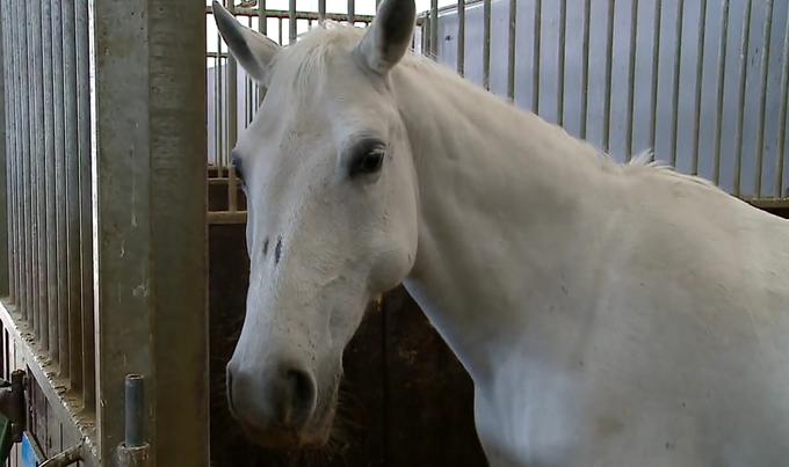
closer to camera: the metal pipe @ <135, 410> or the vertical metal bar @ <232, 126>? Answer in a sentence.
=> The metal pipe is closer to the camera.
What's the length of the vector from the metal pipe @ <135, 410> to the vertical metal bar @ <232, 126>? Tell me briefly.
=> Approximately 1.11 meters.
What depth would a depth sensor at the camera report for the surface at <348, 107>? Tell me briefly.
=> Close to 1.80 meters.
